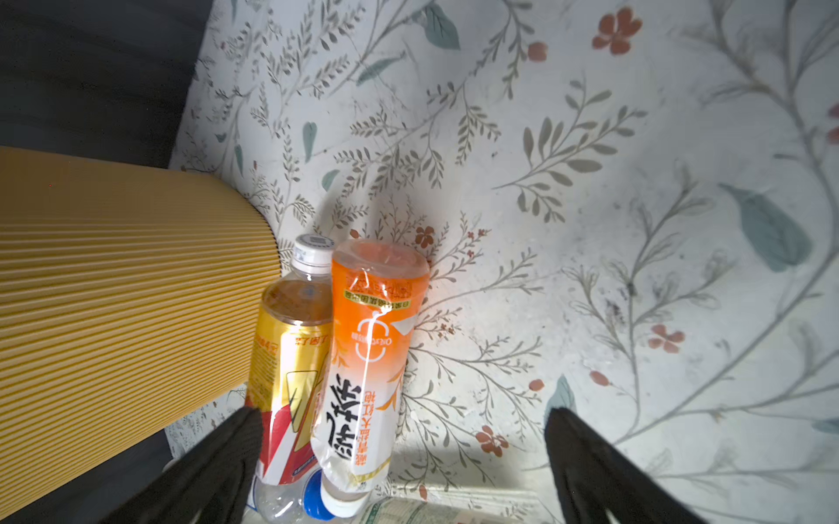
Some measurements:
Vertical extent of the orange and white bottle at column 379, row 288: 5.6 centimeters
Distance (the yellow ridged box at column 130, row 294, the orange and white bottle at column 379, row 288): 17.4 centimeters
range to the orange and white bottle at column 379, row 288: 15.4 centimeters
